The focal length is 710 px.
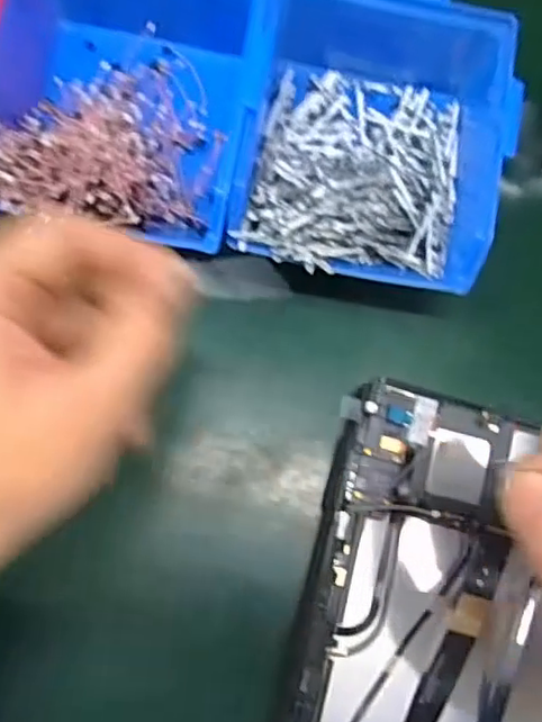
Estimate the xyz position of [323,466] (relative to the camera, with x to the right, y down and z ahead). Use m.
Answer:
(0.027, 0.054, 0.359)

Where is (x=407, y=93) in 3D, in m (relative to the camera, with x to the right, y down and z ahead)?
(0.077, -0.149, 0.404)

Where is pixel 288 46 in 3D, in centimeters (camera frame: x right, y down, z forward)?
(1.0, -17.3, 40.2)

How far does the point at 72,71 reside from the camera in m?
0.391

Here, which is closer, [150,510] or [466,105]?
[150,510]

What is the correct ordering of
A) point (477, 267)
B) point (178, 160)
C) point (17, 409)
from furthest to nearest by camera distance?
point (178, 160)
point (477, 267)
point (17, 409)

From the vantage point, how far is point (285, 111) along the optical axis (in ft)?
1.298

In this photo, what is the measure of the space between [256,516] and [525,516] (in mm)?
160

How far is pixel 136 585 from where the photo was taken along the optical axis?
1.130 feet

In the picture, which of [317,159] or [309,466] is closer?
[309,466]

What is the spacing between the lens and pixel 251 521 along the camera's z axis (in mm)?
350

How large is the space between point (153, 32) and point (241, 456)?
0.735 feet

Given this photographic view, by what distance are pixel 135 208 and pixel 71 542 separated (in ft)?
0.539

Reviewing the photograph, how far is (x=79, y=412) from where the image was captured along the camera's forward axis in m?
0.218

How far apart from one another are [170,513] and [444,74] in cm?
28.2

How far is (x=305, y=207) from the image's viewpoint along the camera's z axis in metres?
0.350

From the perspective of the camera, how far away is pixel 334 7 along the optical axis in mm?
398

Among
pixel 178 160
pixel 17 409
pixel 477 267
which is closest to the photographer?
pixel 17 409

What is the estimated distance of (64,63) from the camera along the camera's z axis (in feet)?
1.280

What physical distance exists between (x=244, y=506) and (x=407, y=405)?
9.6 centimetres

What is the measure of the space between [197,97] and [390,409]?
0.657 ft

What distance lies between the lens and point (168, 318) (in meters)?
0.240

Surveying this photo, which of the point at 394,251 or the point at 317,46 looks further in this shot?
the point at 317,46
